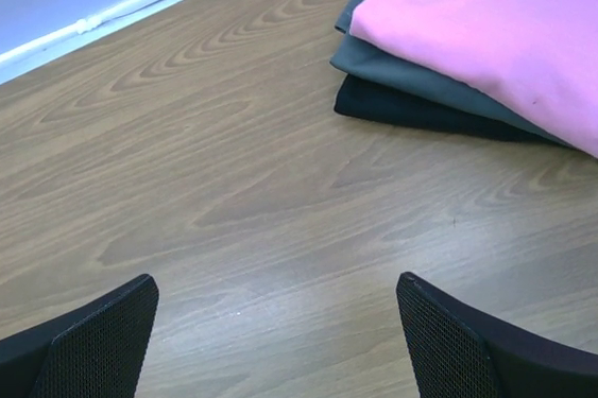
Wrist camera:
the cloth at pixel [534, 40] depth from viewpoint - 25.9 centimetres
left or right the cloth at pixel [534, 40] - right
